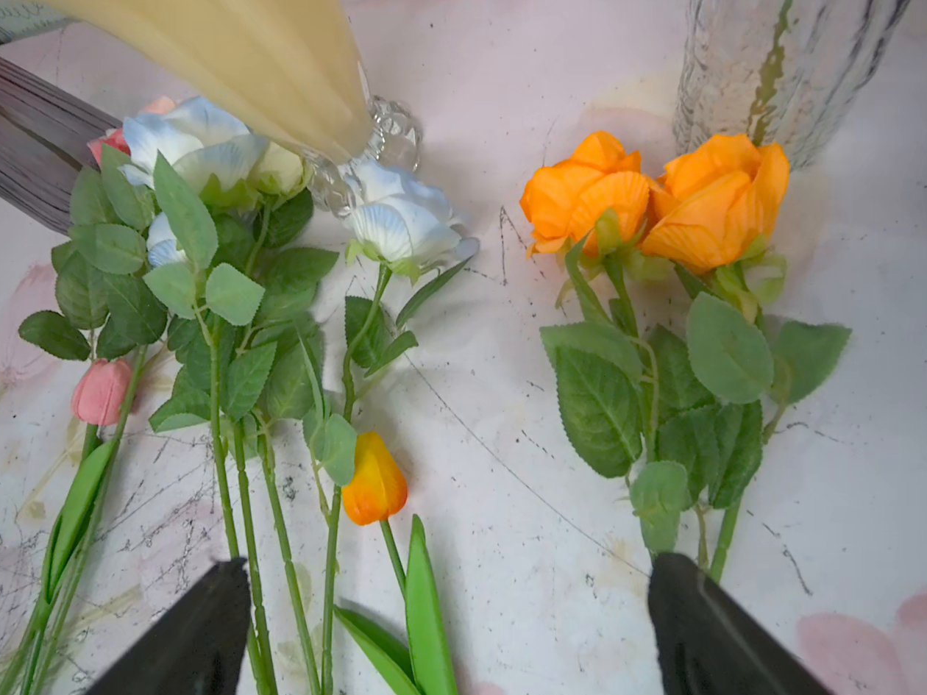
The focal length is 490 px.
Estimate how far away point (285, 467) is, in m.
0.316
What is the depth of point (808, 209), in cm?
26.0
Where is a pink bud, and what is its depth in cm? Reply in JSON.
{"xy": [100, 390], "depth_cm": 34.0}
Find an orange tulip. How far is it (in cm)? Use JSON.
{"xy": [372, 478], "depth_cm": 26.2}
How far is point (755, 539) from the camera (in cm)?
22.6
